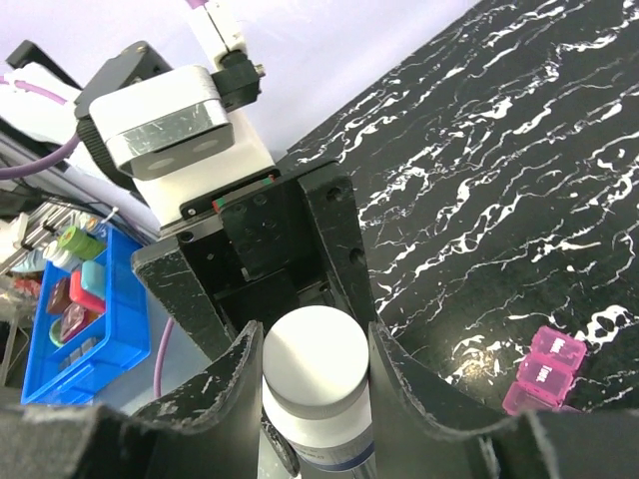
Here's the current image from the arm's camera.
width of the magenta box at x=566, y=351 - 26 millimetres.
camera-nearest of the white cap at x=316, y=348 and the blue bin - The white cap.
